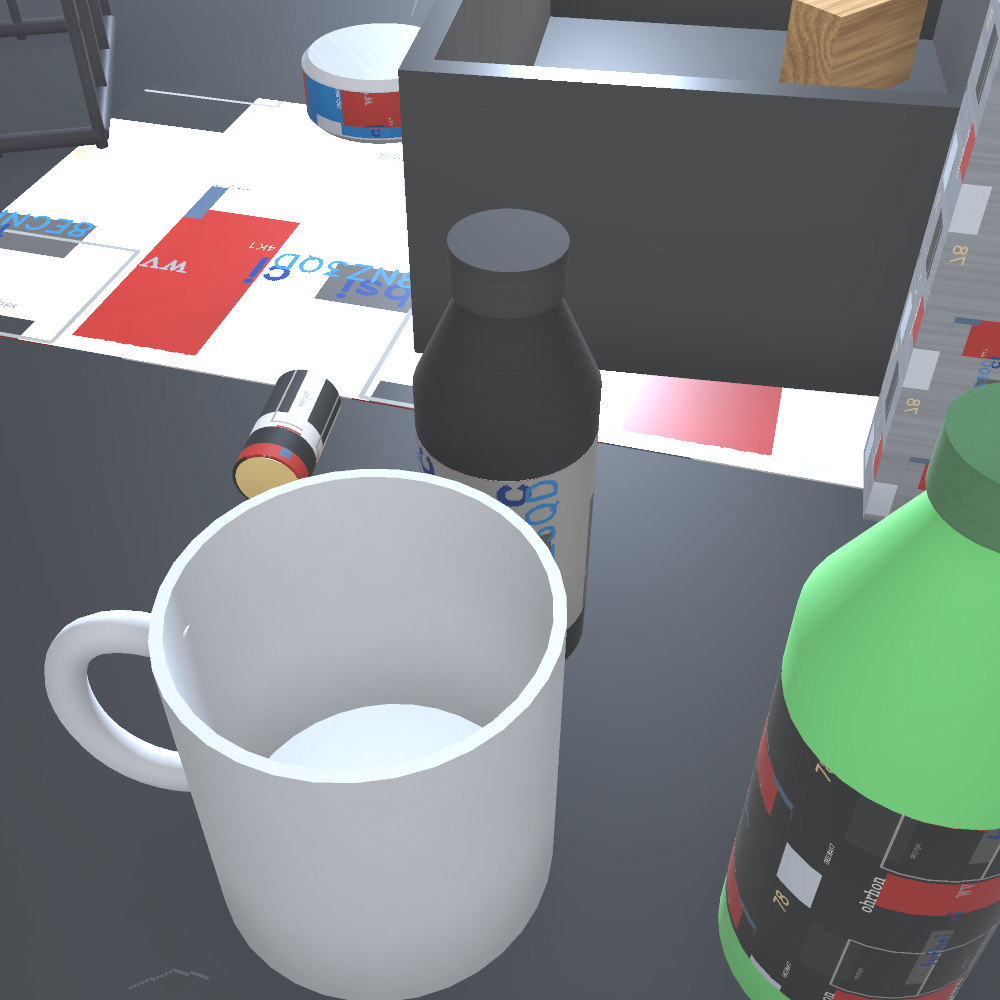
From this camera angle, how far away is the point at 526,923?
30.3cm

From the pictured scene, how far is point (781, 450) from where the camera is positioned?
442 millimetres

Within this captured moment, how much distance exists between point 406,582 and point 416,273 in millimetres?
185

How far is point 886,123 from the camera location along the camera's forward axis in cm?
39.1

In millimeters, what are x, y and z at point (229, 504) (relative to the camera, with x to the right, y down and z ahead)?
(-97, 2, 420)

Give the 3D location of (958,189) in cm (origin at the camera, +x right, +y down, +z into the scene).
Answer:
(12.9, -8.8, 32.9)

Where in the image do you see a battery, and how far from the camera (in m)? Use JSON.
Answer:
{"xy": [288, 433], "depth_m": 0.410}

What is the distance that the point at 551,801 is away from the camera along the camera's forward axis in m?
0.285

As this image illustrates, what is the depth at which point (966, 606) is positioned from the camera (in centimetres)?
19.5

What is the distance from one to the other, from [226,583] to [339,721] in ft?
0.256

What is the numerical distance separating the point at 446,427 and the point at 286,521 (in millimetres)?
47

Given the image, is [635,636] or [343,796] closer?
[343,796]

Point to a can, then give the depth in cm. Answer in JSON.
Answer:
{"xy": [357, 81], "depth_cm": 60.3}

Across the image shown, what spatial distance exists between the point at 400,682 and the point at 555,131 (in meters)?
0.202

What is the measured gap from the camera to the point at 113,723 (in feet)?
0.995

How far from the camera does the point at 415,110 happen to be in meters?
0.415

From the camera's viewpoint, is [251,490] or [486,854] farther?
[251,490]

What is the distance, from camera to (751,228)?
1.395 ft

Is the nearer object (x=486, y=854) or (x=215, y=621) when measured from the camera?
(x=486, y=854)
